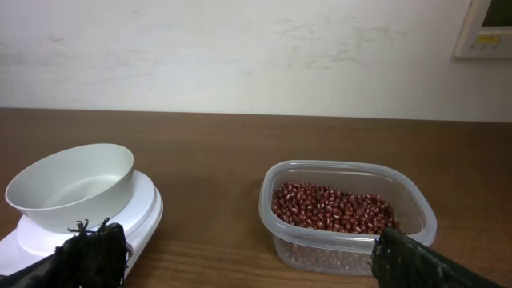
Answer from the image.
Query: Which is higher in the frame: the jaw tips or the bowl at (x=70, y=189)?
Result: the bowl at (x=70, y=189)
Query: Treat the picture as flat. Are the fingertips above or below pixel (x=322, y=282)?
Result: above
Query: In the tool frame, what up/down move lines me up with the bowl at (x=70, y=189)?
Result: down by 11.5 centimetres
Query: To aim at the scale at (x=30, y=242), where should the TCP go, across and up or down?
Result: left by 22.9 centimetres, down by 13.1 centimetres
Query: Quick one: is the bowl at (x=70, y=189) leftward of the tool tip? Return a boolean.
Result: true
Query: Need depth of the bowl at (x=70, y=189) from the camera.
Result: roughly 32.3 centimetres
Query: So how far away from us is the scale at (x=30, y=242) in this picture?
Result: roughly 26.4 centimetres
